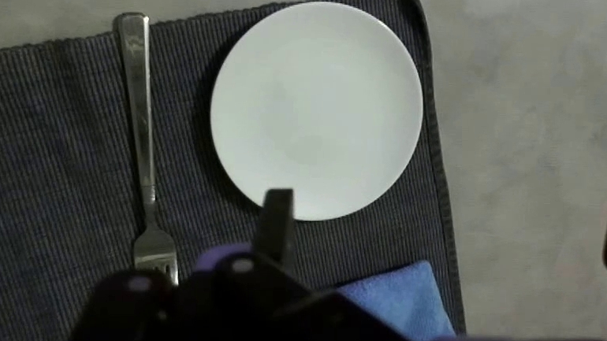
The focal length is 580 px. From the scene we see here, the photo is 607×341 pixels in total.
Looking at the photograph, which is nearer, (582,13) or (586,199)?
(582,13)

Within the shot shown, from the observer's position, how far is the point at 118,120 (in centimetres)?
34.2

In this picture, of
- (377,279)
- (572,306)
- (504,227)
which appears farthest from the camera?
(572,306)

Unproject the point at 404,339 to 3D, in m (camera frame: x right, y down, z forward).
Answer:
(0.015, 0.026, 0.088)

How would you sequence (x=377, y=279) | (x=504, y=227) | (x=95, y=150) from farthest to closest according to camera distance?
(x=504, y=227) → (x=377, y=279) → (x=95, y=150)

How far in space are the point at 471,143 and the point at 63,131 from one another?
0.877ft

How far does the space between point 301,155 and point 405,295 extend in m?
0.12

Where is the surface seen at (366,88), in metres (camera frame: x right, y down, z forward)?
(0.041, -0.053, 0.370)

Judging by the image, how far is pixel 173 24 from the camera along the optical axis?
0.34 m

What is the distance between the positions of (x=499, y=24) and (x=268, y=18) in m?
0.17

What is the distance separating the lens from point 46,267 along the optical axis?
355 millimetres

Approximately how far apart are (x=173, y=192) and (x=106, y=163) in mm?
42

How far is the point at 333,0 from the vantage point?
14.04 inches

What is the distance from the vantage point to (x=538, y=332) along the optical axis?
476mm

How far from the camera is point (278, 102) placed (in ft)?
1.18

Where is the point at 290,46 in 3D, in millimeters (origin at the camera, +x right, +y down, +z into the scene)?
(-8, -76, 350)

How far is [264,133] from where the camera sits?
0.36 meters

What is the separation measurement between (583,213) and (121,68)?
14.36 inches

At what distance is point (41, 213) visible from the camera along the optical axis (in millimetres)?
347

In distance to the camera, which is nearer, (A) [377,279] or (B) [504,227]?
(A) [377,279]

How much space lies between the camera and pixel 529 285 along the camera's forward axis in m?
0.46

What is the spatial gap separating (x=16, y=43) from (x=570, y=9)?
0.36m

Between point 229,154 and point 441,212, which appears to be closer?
point 229,154
